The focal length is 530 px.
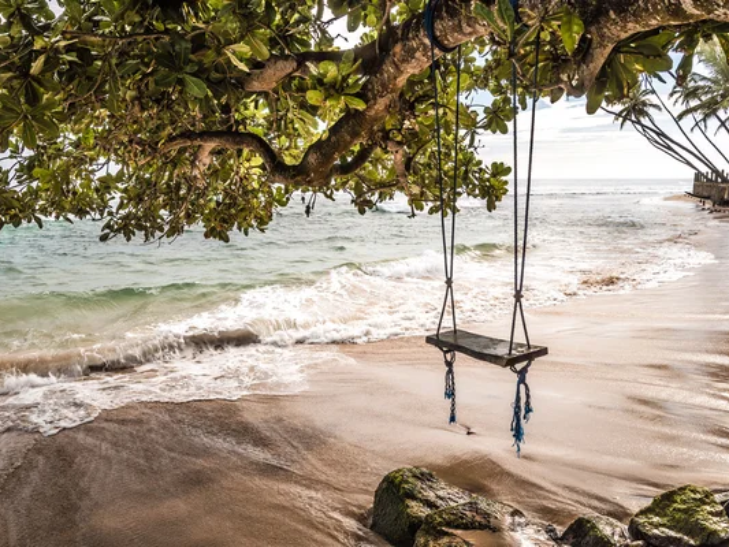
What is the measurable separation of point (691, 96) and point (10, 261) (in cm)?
2749

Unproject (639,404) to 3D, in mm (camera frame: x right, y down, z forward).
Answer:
(2228, 1059, 4347)

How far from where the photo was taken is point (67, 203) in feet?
10.8

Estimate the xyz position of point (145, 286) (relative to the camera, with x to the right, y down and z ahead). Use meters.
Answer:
(-4.71, 0.28, 11.46)

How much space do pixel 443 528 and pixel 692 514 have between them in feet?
3.83

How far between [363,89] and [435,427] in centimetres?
278

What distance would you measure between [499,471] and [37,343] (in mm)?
7137

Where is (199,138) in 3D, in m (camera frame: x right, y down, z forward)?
(-0.89, -0.73, 2.88)

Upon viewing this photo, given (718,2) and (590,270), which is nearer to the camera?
(718,2)

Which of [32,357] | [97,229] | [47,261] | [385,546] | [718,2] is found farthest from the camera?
[97,229]

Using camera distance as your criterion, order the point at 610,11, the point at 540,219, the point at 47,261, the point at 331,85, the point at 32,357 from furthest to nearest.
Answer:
the point at 540,219 → the point at 47,261 → the point at 32,357 → the point at 331,85 → the point at 610,11

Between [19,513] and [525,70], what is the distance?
389 centimetres

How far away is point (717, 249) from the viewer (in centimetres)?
1347

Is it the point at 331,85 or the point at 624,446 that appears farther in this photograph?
the point at 624,446

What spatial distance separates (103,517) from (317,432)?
163cm

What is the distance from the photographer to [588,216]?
29.4 metres

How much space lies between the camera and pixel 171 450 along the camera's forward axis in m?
4.14

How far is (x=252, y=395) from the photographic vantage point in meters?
5.28

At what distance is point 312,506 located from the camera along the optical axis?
323cm

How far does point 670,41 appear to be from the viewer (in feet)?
5.78

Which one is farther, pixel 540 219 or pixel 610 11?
pixel 540 219

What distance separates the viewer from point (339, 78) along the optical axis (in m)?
2.26

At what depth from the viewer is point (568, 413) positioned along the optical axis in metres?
4.29
